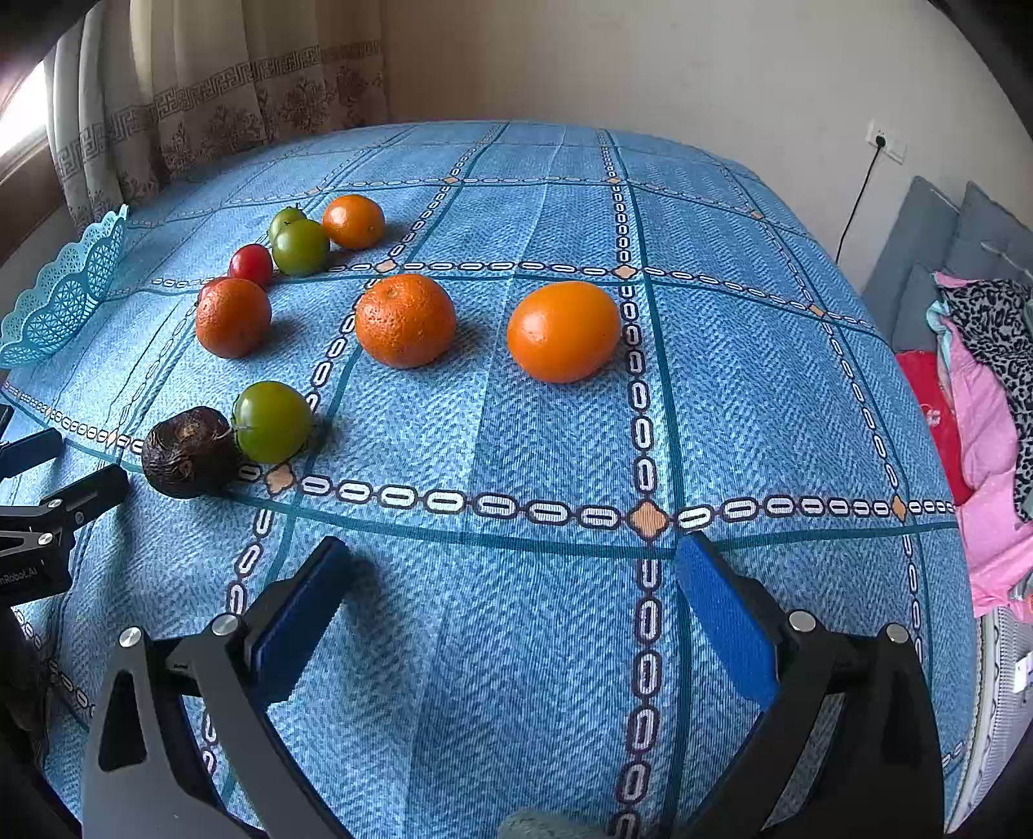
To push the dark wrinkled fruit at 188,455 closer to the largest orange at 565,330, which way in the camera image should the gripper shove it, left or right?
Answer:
right
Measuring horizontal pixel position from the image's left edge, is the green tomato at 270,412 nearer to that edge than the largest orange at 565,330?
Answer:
yes
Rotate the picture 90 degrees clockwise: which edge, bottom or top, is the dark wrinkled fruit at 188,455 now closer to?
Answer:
top
